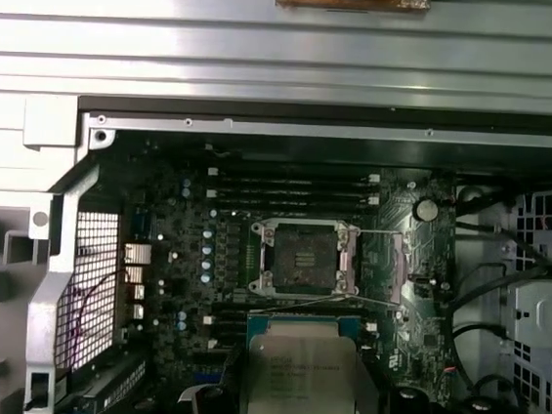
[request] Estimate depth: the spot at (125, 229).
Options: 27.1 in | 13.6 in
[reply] 13.6 in
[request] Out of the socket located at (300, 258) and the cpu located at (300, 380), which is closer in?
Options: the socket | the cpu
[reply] the cpu
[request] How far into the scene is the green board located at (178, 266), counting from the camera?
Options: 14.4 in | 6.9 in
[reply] 14.4 in
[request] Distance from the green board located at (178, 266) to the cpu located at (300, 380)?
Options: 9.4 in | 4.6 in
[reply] 9.4 in
